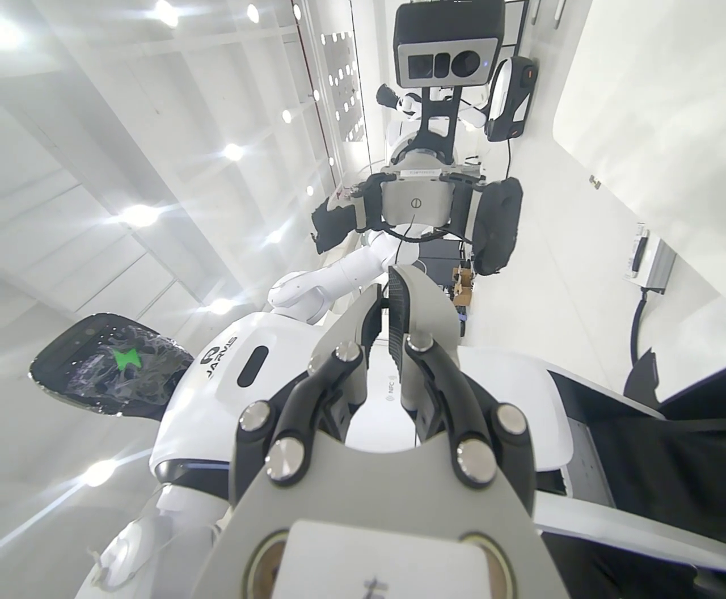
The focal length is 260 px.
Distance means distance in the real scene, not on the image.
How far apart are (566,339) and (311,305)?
1.73 meters

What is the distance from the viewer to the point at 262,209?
5560 mm

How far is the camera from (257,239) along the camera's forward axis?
17.900 ft

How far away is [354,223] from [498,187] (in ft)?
0.35

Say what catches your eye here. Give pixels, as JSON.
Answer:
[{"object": "thin black zip tie", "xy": [406, 236]}]

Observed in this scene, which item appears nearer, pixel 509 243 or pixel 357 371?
pixel 357 371

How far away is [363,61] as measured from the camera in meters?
6.03

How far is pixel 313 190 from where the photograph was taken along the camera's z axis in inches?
277.89

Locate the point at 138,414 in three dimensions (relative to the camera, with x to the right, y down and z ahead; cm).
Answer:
(-46.4, 25.4, 47.7)

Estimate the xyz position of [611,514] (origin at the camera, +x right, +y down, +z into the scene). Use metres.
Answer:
(0.298, 0.309, 0.331)

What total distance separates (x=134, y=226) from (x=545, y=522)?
528.7 cm

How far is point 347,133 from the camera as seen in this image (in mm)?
7187

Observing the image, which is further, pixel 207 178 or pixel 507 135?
pixel 207 178

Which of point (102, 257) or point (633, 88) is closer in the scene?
point (633, 88)

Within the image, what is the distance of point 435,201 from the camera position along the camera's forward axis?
207 mm

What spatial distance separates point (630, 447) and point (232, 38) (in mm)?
7020

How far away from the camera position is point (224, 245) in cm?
479.8

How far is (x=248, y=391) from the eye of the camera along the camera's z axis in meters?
0.38
